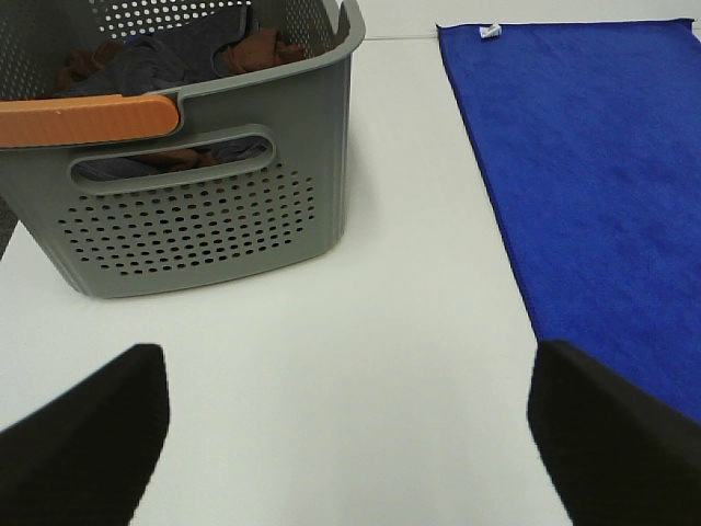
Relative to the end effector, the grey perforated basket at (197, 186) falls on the left.
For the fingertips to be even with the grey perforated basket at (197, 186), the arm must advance 24cm.
